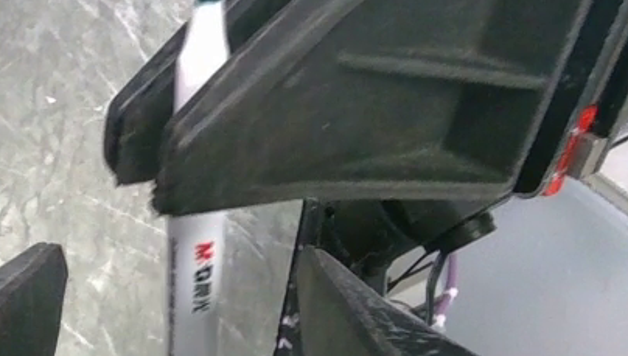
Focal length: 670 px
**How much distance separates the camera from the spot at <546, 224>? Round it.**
about 78 centimetres

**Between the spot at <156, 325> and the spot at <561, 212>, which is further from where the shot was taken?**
the spot at <561, 212>

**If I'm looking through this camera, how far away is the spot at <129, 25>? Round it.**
about 53 centimetres

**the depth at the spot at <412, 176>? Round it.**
about 13 centimetres

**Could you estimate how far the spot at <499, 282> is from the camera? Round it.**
about 67 centimetres

